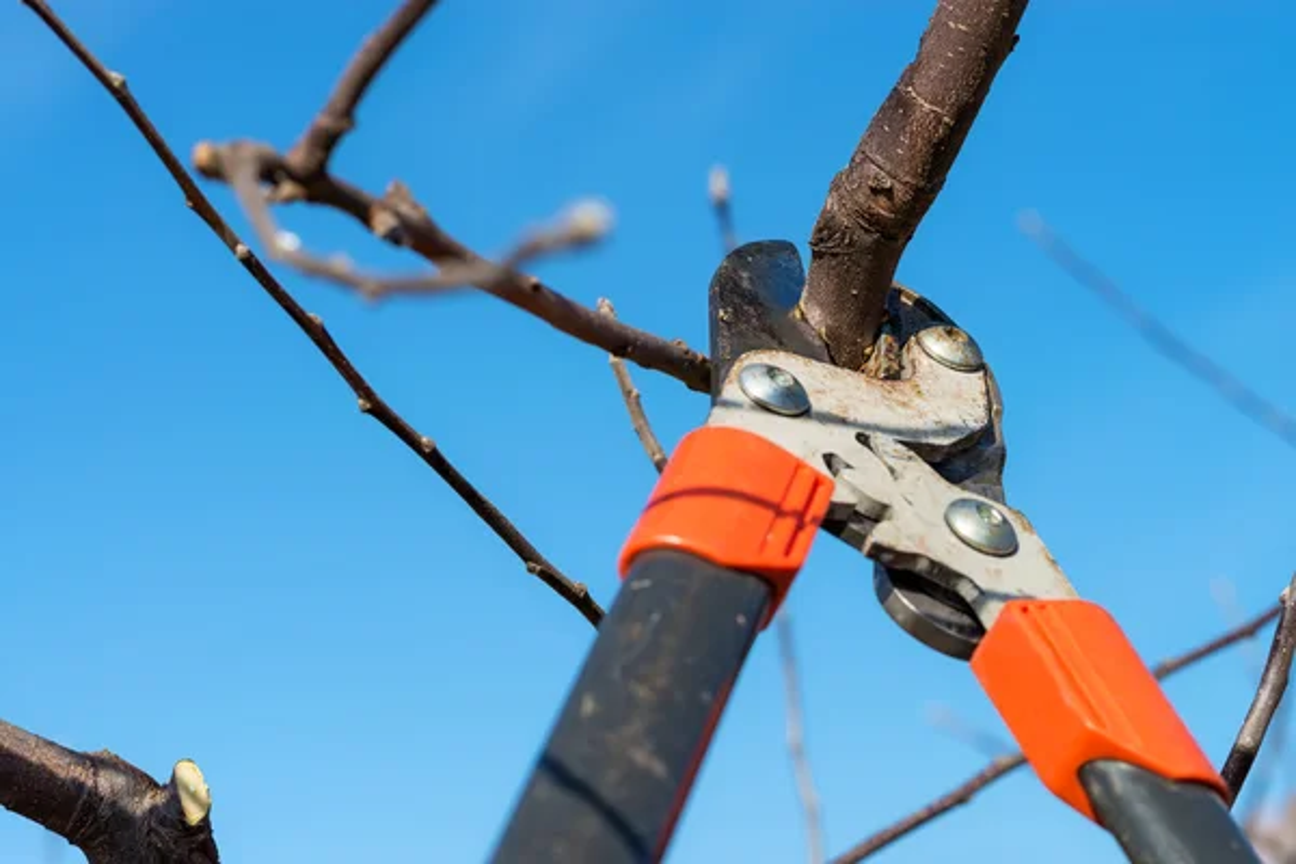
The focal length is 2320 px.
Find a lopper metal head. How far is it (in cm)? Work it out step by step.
Location: (884, 446)
Edge pixels: (733, 255), (1009, 597)
Size in the image = √((1009 − 733)² + (597 − 255)²) = 439 px
Actual size ≈ 12.8 cm
Depth = focal length × actual size / size in the image = 2320 × 12.8 / 439 = 67.6 cm
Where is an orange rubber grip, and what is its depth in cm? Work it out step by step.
Location: (1083, 698)
Edge pixels: (992, 627), (1225, 800)
Size in the image = √((1225 − 992)² + (800 − 627)²) = 290 px
Actual size ≈ 7.7 cm
Depth = focal length × actual size / size in the image = 2320 × 7.7 / 290 = 61.6 cm
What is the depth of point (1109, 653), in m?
0.63
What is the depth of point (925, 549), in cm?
65.2
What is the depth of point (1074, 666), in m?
0.62
